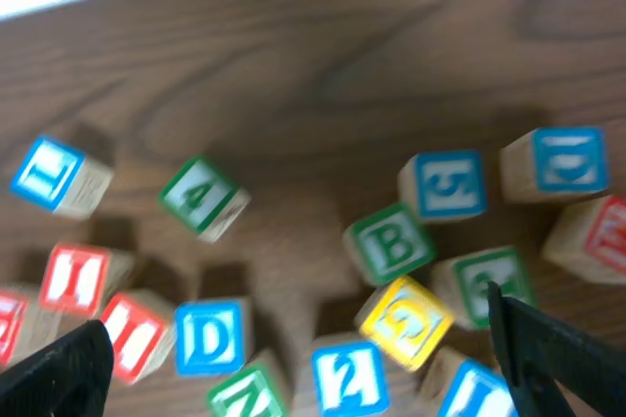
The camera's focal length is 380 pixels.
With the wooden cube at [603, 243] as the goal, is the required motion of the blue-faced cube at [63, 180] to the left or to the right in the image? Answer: right
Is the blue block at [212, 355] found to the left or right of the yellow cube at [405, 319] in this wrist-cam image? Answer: left
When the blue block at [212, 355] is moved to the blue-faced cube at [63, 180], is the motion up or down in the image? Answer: up
